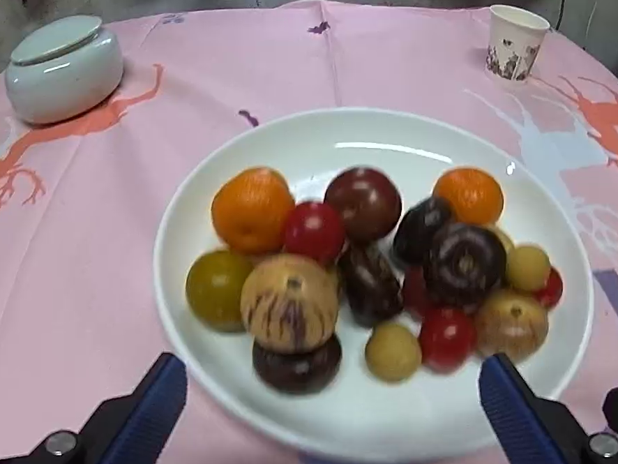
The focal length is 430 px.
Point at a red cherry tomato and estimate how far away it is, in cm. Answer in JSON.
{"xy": [314, 227], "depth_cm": 19.7}
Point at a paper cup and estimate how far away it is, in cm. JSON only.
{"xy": [519, 32], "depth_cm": 39.1}
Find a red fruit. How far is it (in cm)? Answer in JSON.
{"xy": [549, 296], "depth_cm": 21.7}
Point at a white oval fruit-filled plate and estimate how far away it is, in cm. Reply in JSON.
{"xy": [364, 419], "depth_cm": 19.1}
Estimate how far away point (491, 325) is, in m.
0.199
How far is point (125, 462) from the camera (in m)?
0.074
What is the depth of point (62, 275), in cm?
24.1
